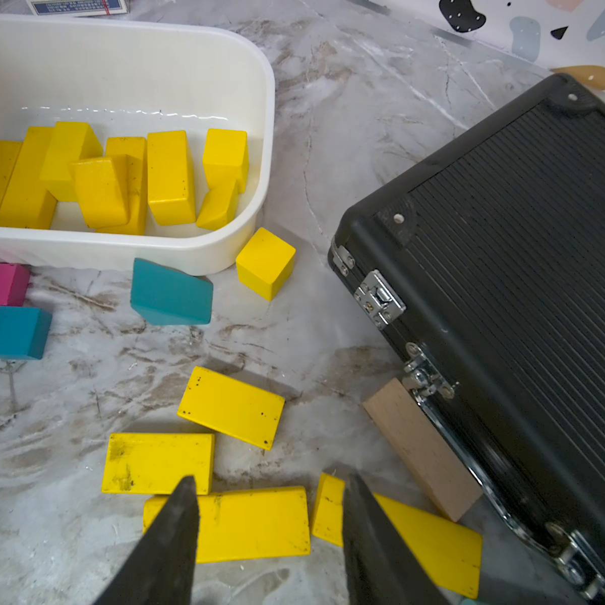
Prompt: Looking at a see-through print of this image from the printed side, is the tan block seen at [417, 444] to the right or left of the yellow bar?
a) right
b) left
Response: a

Prompt: Would moving the yellow bar a bit to the right, as the camera sees it, bring it sideways closer to the tan block seen at [417, 444]?
a) yes
b) no
Response: a

Prompt: Would someone who claims the white bin seen at [87, 31] lies right of the image centre be mistaken?
a) no
b) yes
Response: b

Prompt: A hand reaching in from which edge of the photo is more likely to knock the white bin seen at [87, 31], left or right?
a) right
b) left
Response: b

